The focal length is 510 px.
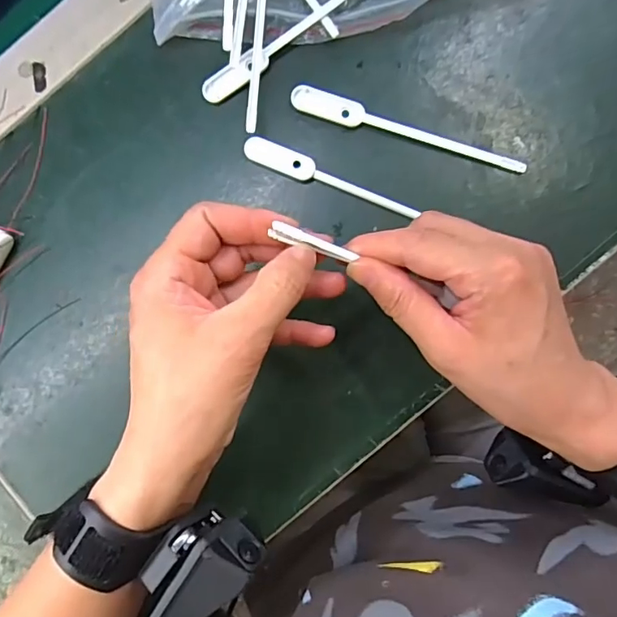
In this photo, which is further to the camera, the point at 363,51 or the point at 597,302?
the point at 597,302

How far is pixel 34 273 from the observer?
1.063 ft

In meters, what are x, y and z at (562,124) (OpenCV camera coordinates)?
(0.152, -0.110, 0.306)

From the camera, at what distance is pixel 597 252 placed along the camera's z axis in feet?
1.00

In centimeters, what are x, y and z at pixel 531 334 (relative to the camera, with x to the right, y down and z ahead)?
(9.7, 1.1, 22.2)

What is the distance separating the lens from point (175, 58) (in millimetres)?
318

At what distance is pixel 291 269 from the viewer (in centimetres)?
22.5

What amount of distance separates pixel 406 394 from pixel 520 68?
20.7cm

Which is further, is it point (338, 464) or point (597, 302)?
point (597, 302)

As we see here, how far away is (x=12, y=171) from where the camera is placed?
0.32 metres

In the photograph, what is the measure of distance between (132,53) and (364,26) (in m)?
0.15

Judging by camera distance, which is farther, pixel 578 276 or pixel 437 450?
pixel 437 450

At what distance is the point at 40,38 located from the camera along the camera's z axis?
32.4 centimetres

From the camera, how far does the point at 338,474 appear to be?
0.31m

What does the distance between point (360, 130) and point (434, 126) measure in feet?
0.15

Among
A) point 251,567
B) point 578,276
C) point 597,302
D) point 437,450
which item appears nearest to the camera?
point 251,567

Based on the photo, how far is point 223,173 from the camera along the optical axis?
0.32 meters

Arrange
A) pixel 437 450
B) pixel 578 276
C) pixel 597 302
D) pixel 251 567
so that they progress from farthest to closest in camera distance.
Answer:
pixel 597 302 → pixel 437 450 → pixel 578 276 → pixel 251 567

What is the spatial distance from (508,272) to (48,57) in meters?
0.31

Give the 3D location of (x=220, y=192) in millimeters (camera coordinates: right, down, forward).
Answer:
(-56, -73, 324)

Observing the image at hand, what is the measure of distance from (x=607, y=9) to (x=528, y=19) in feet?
0.16

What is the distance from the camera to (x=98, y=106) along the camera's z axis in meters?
0.32

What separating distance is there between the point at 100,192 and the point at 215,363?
0.17 m
